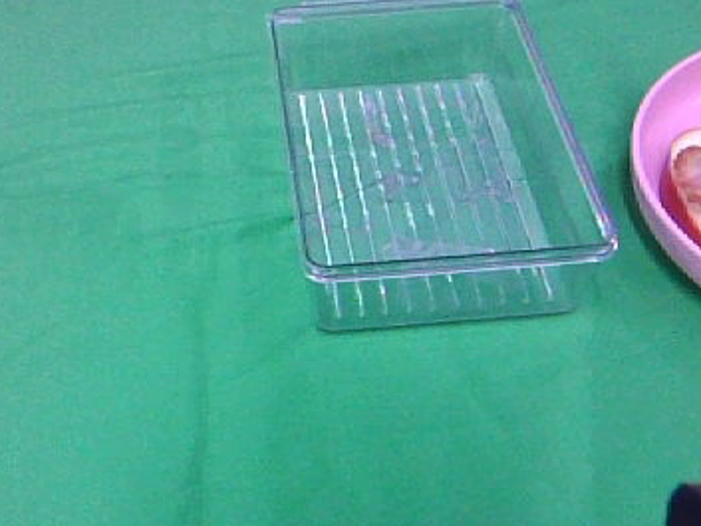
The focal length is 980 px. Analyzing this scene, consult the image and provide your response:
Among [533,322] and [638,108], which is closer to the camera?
[533,322]

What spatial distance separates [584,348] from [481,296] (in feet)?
0.169

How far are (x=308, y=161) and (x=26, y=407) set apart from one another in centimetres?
19.7

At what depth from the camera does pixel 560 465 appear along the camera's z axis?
16.00 inches

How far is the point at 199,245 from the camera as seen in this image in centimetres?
47.8

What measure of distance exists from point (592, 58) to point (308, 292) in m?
0.250

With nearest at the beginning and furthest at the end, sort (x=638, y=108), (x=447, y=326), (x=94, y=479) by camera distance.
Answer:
(x=94, y=479) → (x=447, y=326) → (x=638, y=108)

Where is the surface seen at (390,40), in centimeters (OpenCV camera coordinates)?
(2.1, -12.1, 54.6)

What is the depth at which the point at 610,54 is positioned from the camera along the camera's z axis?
58.7 centimetres

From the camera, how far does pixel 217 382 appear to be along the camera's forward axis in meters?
0.425

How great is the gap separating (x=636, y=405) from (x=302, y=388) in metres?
0.142

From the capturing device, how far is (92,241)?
0.477 meters

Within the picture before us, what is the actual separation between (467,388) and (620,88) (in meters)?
0.227

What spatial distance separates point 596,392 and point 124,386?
0.205 meters

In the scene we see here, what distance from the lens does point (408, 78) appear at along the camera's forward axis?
56.3 centimetres

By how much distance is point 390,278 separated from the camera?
16.50 inches

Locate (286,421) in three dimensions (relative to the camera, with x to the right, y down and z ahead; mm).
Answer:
(-27, 68, 413)

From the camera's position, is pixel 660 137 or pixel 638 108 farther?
pixel 638 108

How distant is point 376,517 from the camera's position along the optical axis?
1.268 ft

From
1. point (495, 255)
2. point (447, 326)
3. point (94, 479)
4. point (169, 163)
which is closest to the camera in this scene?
point (94, 479)

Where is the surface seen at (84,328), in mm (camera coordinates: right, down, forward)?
(-122, 30, 441)

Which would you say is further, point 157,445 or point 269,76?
point 269,76

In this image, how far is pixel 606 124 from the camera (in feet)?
1.793
